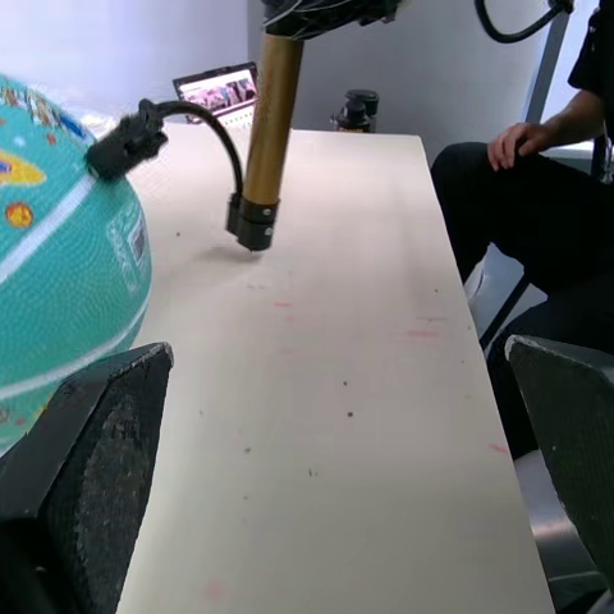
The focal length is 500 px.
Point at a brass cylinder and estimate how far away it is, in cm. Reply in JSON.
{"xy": [283, 51], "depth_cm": 30.4}
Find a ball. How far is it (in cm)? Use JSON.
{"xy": [18, 255], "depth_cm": 17.6}
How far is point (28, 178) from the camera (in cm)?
18.3
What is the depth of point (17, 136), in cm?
18.9
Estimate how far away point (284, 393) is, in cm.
28.1
